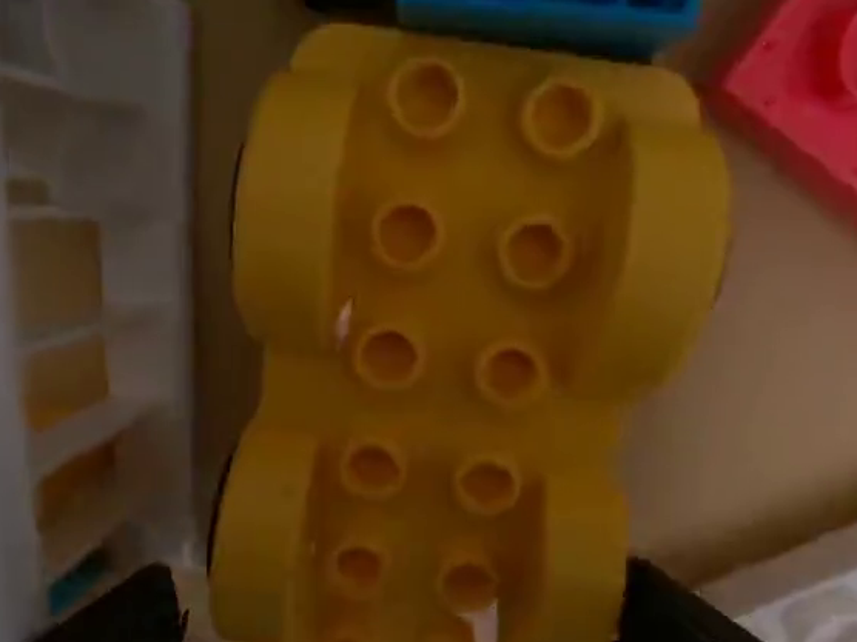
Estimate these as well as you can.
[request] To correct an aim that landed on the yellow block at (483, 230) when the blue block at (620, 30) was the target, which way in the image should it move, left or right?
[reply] Right.
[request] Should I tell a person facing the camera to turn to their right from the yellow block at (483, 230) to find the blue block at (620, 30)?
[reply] No.
